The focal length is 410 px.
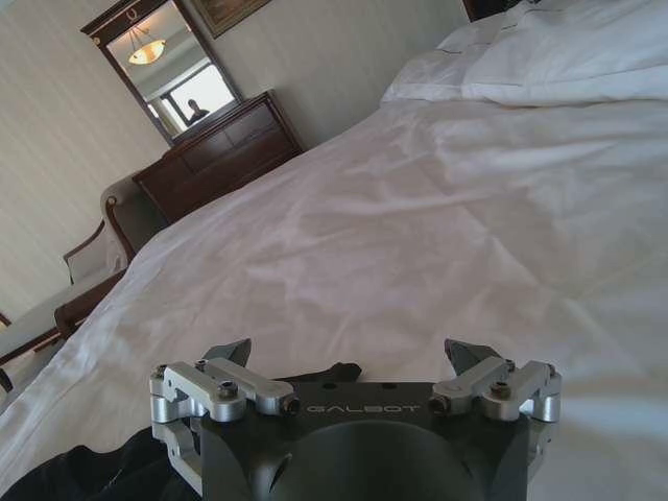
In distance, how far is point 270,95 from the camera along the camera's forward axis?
9.260ft

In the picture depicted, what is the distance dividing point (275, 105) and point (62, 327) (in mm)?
1892

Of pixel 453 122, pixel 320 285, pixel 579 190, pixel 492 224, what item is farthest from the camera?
pixel 453 122

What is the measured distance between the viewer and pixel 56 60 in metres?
3.050

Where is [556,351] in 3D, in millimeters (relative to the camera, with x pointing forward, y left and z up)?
(250, -140, -59)

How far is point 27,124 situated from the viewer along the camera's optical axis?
3222mm

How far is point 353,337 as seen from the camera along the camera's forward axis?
16.15 inches

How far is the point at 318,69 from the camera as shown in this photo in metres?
3.160

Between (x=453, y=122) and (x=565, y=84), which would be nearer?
(x=565, y=84)

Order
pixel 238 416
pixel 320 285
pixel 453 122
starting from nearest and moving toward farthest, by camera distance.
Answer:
pixel 238 416
pixel 320 285
pixel 453 122

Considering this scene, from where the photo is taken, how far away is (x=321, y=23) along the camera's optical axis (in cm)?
303.8

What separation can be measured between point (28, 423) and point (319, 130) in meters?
3.017

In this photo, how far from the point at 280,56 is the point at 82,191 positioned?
2003mm

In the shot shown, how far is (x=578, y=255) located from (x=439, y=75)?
87.2cm

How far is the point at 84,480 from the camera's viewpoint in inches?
16.45

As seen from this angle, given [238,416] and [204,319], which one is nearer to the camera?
[238,416]

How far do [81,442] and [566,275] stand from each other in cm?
54.8

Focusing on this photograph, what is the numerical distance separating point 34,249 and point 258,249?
383.1 cm

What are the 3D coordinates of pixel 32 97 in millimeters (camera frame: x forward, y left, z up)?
(3148, 2297, 1223)

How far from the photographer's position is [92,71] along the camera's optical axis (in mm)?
3093

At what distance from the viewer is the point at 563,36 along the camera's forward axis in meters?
0.570

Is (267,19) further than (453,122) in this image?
Yes

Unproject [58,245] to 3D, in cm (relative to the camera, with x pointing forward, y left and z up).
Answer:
(363.0, 241.2, 8.1)
